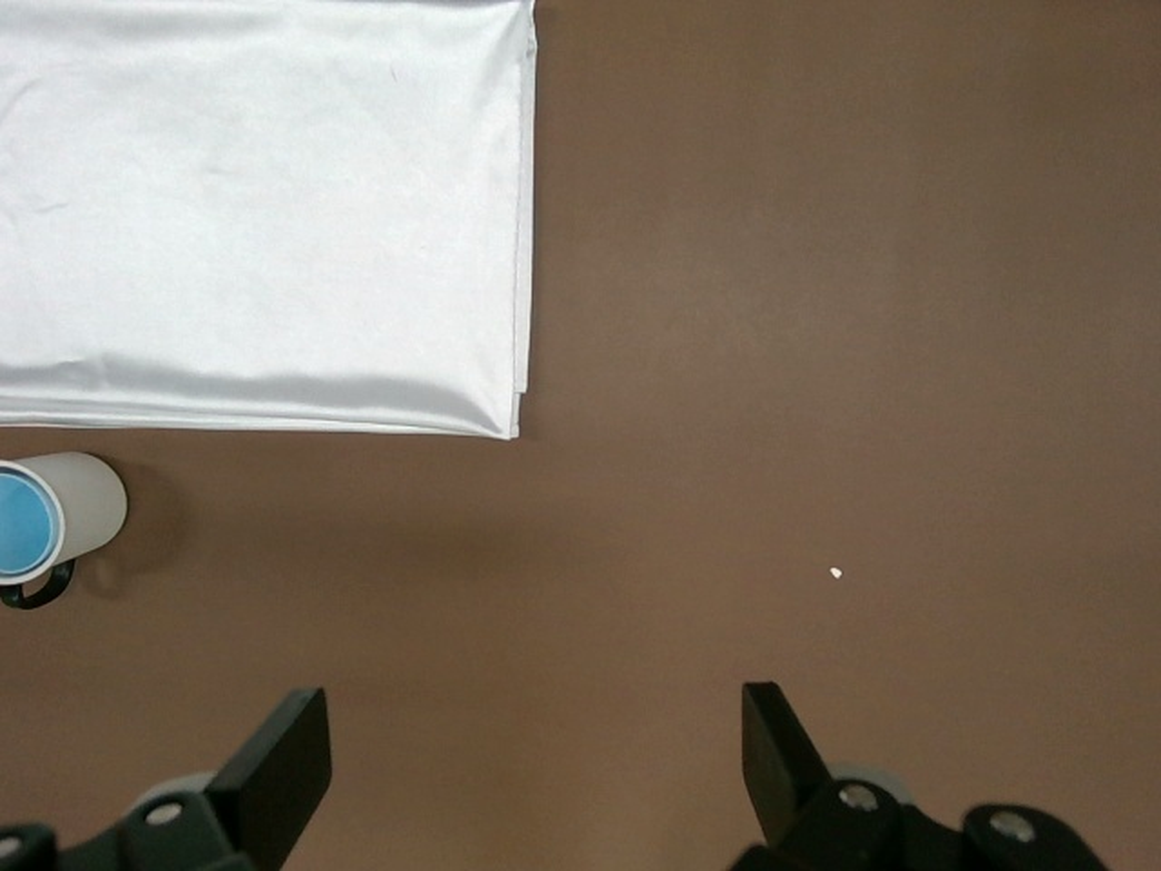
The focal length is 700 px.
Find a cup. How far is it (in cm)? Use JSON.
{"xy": [62, 499], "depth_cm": 52.6}
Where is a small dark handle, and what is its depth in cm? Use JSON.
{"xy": [58, 588], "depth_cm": 56.7}
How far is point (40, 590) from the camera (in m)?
0.55
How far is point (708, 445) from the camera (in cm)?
60.1
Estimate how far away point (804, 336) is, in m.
0.59
